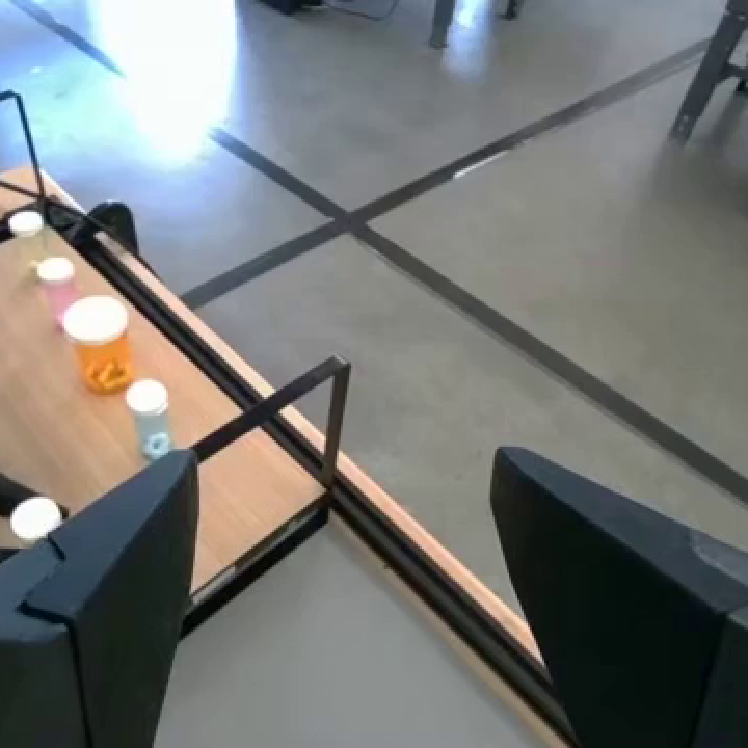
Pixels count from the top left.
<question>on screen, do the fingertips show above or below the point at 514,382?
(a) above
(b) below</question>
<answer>b</answer>
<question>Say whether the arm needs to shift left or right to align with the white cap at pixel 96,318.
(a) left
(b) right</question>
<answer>a</answer>
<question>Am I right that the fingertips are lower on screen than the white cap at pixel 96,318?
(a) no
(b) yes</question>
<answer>b</answer>
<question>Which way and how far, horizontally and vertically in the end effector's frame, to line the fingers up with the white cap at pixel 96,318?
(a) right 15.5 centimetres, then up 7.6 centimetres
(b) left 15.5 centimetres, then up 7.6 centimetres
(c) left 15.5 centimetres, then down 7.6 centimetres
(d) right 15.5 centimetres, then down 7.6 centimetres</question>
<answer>c</answer>
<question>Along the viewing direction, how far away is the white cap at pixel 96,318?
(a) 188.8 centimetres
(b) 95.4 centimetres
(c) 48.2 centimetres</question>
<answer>c</answer>
